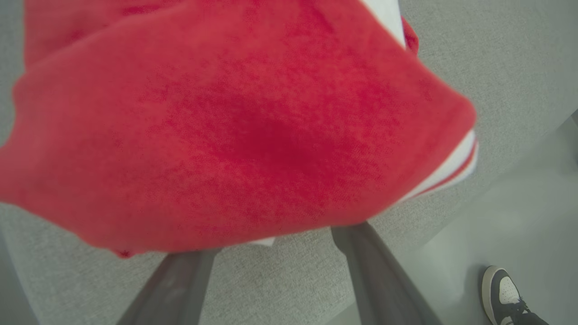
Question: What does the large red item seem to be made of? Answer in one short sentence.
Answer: It seems to be made of soft, fuzzy fabric.

Question: How much is the distance from the point seen at (451, 59) to pixel (482, 57)?
Answer: About 37 mm.

Question: What is the distance between the camera and pixel (442, 57)?
Answer: That's 152 mm.

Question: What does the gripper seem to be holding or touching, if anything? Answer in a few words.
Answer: The red cloth

Question: What's the camera's distance to pixel (478, 44)?
Answer: Pixel (478, 44) sits about 166 mm away.

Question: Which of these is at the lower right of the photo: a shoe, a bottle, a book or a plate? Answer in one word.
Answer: Shoe

